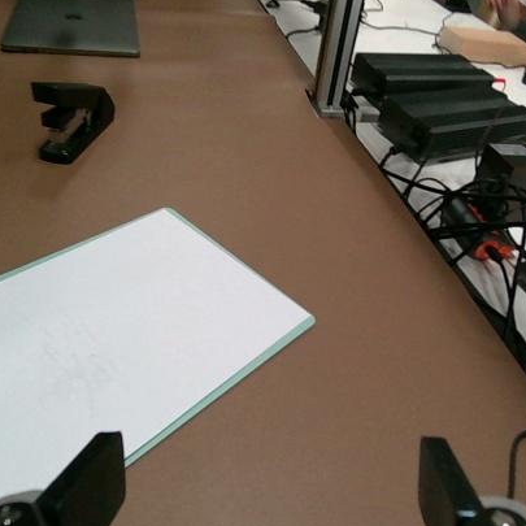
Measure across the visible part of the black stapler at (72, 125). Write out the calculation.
Physical span: about 8.9 cm
Edges: (72, 83), (72, 161)
Apparent span = 161 - 83 = 78 px
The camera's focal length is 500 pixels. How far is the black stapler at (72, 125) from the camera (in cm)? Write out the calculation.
Distance from the camera = focal length * physical span / apparent span = 500 * 8.9 / 78 = 57.1 cm
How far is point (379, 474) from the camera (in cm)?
36.1
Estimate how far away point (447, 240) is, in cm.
60.4
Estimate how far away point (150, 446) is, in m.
0.347
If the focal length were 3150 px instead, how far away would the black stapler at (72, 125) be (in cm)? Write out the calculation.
Distance from the camera = focal length * physical span / apparent span = 3150 * 8.9 / 78 = 359.4 cm
